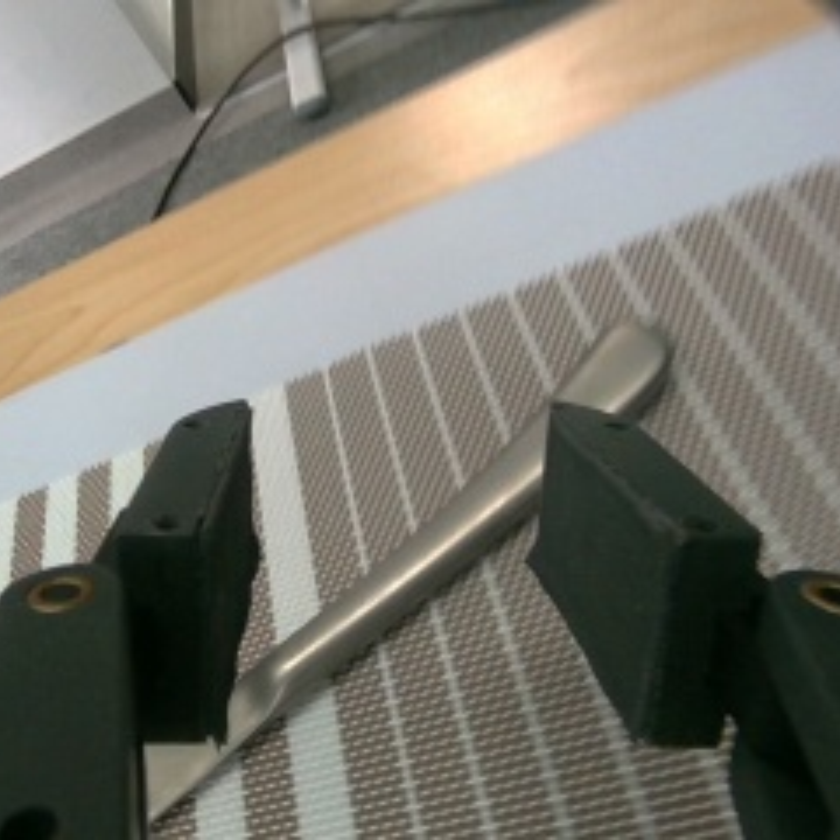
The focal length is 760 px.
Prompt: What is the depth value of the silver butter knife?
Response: It's about 0.165 m away.

